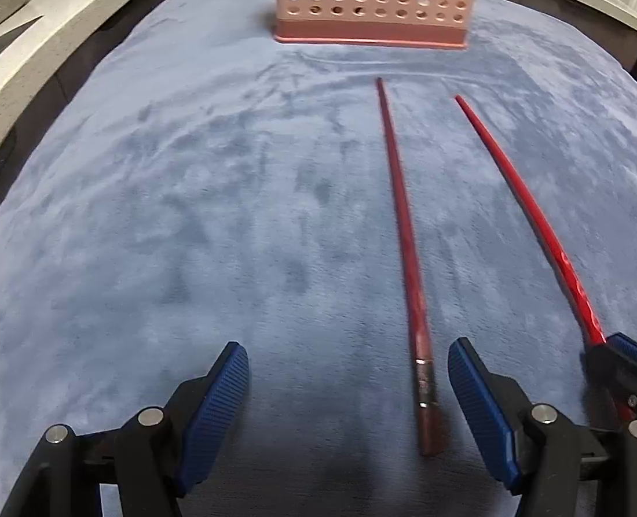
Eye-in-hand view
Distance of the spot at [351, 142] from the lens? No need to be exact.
~20 cm
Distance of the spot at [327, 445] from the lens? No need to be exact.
~12 cm
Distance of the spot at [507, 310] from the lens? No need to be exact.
~15 cm
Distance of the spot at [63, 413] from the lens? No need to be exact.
~12 cm
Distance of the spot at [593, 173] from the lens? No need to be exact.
~20 cm
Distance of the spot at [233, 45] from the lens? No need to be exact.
~28 cm
